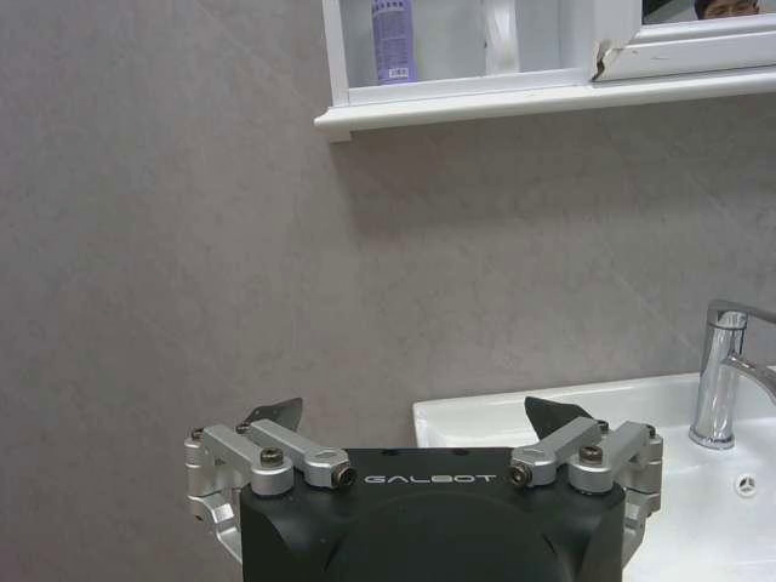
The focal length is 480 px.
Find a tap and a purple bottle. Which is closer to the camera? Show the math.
Tap: at (723, 364), depth ≈ 59.3 cm
Purple bottle: at (394, 21), depth ≈ 51.1 cm
Comparison: 51.1 < 59.3
Closer: purple bottle
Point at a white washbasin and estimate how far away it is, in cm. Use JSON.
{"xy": [712, 534], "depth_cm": 58.4}
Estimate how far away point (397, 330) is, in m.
0.666
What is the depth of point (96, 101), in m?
0.597
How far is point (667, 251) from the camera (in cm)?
65.3
